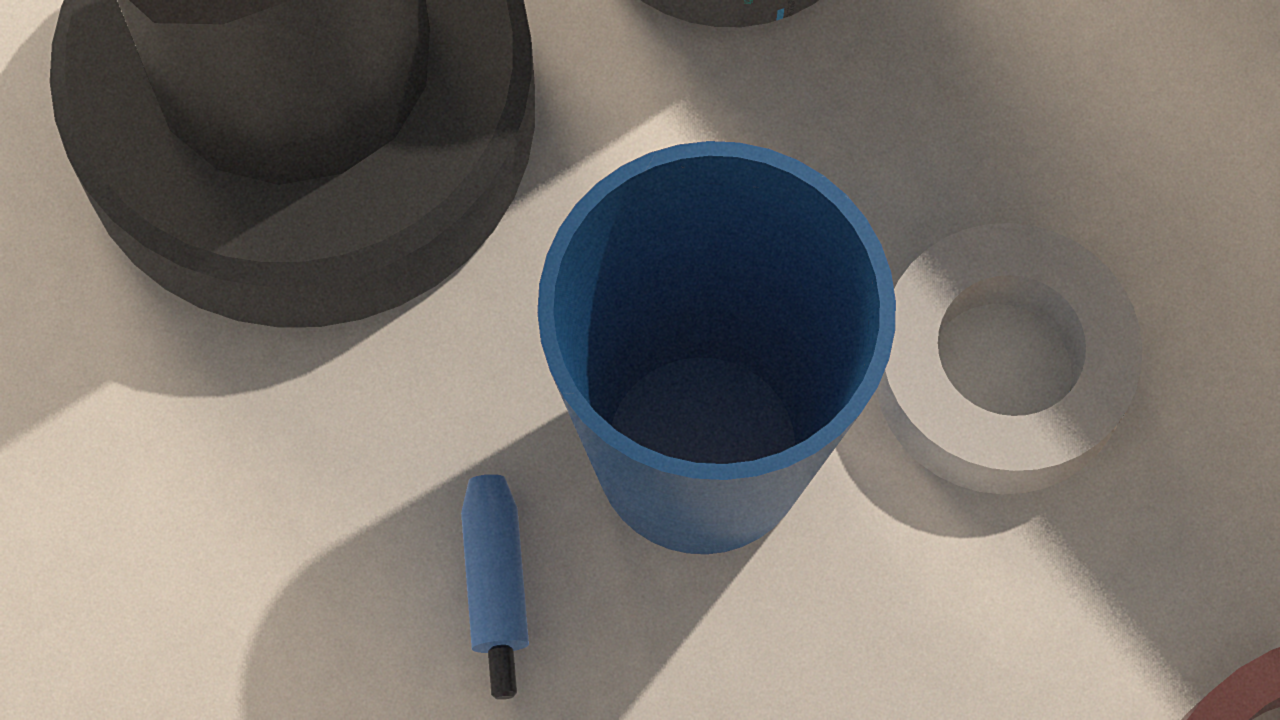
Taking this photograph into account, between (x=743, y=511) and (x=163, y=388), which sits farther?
(x=163, y=388)

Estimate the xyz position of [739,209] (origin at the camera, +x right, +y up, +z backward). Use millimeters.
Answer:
(20, 30, -529)

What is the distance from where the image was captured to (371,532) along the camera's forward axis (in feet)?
1.923

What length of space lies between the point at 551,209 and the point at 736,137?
0.150 ft

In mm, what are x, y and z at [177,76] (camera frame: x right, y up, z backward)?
(-91, 56, -532)

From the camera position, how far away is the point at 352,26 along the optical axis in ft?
1.700

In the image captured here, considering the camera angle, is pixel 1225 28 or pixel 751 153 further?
pixel 1225 28

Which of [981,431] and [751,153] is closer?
[751,153]

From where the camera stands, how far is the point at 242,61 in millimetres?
514

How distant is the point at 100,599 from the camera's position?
22.87 inches

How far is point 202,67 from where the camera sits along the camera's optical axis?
521mm

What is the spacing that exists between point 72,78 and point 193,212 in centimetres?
4.1

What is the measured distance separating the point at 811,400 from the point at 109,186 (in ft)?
0.512

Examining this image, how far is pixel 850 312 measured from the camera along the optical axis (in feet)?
1.723

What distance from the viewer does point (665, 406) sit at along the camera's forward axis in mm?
591

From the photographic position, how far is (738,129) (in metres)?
0.616

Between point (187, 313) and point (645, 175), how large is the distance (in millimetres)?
138

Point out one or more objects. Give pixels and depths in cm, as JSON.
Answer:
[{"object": "cup", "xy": [714, 336], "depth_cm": 58.4}]
